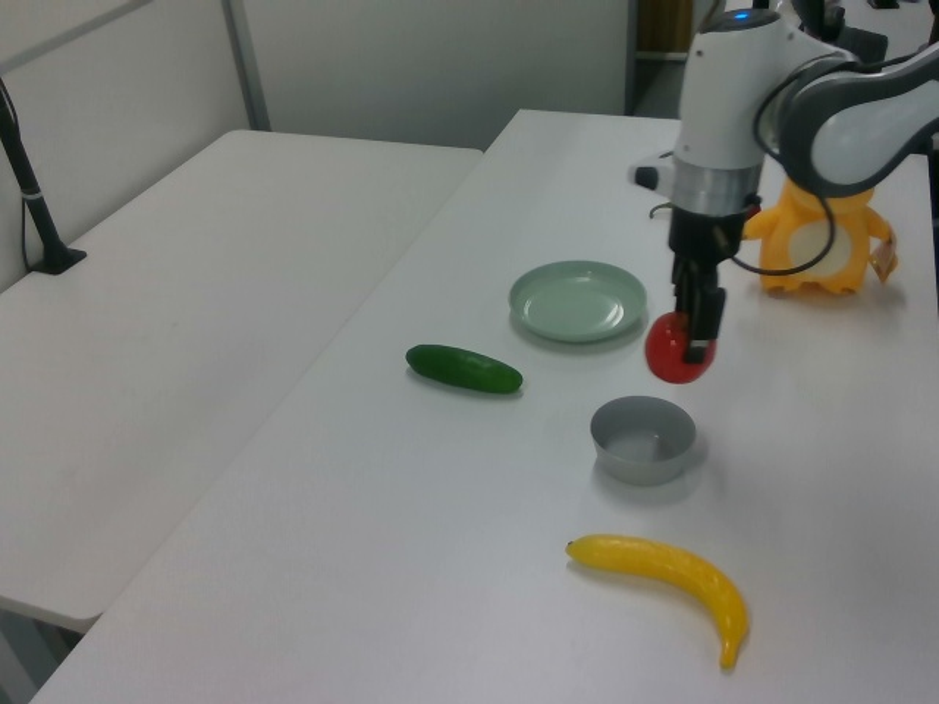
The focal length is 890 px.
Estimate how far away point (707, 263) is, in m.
0.908
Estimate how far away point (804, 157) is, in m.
0.754
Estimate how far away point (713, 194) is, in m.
0.861
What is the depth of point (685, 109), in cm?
84.4
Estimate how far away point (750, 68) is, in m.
0.797
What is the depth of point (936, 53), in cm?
71.7
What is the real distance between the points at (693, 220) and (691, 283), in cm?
7.7
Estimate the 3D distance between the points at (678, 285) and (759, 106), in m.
0.233
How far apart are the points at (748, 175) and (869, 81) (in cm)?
14.5
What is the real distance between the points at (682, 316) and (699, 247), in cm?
14.2
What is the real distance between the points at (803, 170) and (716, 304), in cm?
17.7
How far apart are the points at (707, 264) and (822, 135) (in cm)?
19.9
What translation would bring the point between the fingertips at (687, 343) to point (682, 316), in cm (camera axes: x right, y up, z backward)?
0.0, 3.2, -2.1
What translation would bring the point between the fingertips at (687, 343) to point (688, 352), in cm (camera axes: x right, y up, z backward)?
-0.9, -1.0, 4.2
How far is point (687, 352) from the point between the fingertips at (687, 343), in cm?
4.4
